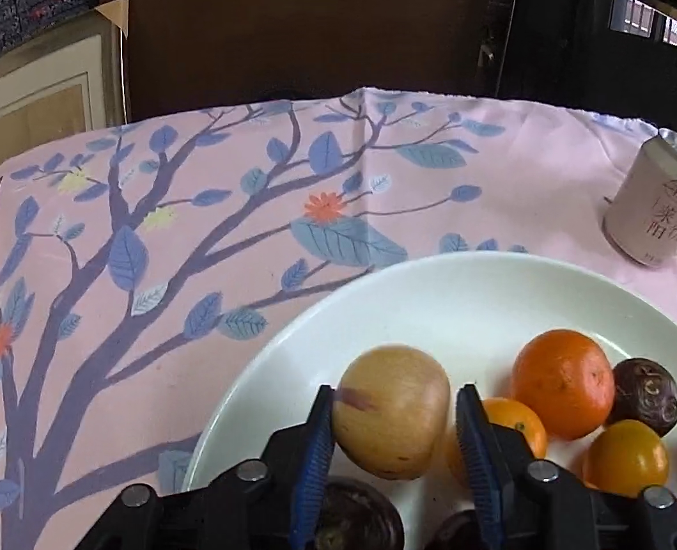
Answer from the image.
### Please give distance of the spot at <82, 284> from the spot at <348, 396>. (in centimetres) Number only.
18.8

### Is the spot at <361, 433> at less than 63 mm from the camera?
nope

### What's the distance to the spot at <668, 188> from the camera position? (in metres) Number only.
0.178

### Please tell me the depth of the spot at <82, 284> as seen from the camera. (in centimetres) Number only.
19.8

